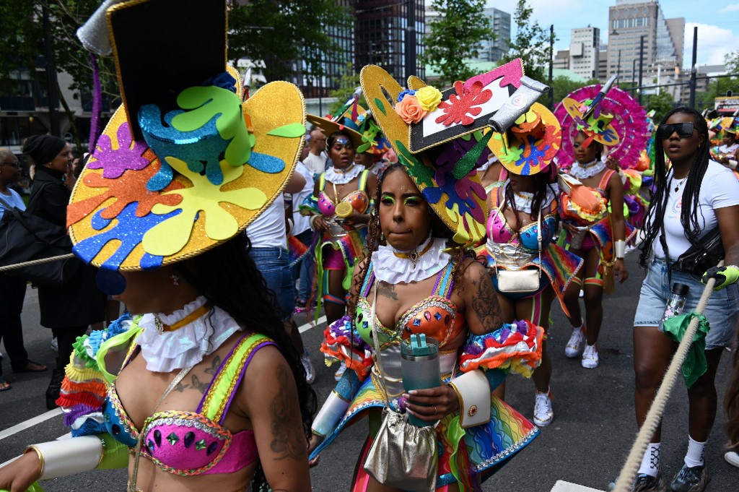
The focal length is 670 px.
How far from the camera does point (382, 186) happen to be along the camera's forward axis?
9.04 feet

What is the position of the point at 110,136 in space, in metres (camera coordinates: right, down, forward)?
(-0.71, -0.30, 1.86)

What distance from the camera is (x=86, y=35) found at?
151 centimetres

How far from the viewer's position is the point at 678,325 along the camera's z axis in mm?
3135

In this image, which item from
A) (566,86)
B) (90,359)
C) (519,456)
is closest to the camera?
(90,359)

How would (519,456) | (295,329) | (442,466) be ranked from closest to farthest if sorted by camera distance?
(442,466), (519,456), (295,329)

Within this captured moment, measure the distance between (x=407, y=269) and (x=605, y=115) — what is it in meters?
4.74

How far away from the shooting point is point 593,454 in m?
4.37

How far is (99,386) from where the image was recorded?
84.5 inches

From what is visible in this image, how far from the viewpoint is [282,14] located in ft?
59.2

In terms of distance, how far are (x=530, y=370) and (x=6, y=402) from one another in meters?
4.79

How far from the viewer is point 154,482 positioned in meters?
1.86

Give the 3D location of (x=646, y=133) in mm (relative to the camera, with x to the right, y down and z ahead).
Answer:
(3075, -1251, 7469)

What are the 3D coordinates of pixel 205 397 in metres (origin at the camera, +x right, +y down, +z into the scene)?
(-0.44, 0.40, 1.79)

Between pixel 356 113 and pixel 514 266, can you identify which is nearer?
pixel 514 266

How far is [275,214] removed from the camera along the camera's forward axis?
16.7 feet

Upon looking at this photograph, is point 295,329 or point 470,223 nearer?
point 470,223

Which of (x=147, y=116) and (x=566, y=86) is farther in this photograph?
(x=566, y=86)

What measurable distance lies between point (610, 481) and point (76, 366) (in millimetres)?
3178

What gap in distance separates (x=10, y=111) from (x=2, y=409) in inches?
1628

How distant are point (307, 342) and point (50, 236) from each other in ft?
8.71

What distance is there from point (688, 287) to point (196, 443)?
294cm

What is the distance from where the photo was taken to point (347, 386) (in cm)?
284
